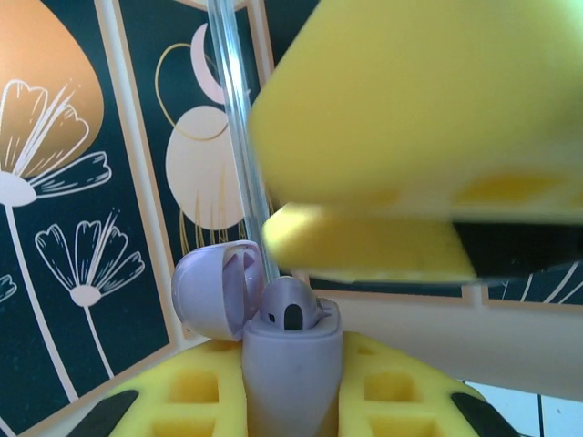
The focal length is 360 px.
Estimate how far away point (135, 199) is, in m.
0.588
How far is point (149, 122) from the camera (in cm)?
61.9
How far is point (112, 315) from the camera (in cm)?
54.5
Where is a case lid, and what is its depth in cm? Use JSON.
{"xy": [219, 279], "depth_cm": 6.7}
